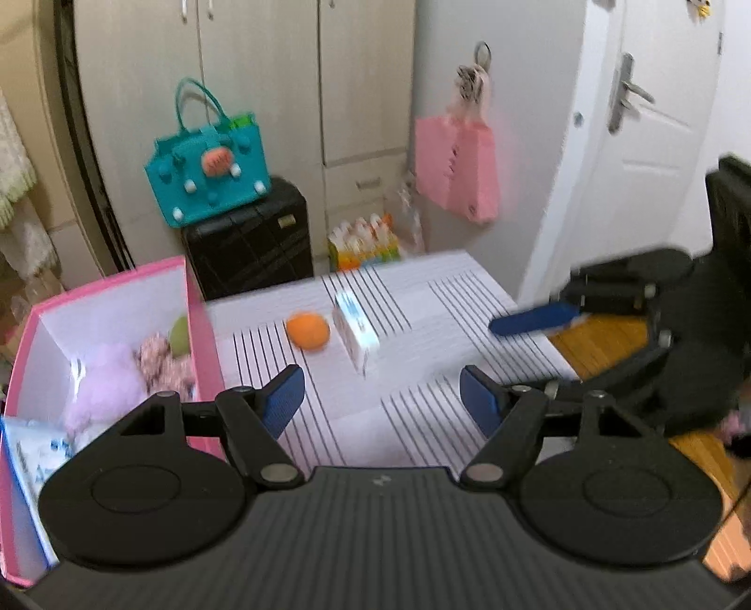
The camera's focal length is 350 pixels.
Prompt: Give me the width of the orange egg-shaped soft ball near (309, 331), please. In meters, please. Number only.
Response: 0.046

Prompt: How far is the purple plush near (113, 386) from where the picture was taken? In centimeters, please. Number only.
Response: 23.9

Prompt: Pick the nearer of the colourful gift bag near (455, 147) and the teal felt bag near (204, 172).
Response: teal felt bag

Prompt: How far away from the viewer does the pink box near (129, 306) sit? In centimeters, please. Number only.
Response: 29.6

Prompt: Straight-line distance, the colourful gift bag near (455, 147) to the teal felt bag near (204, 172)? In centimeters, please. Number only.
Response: 67.3

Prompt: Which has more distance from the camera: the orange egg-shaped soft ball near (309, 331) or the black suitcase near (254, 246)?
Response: black suitcase

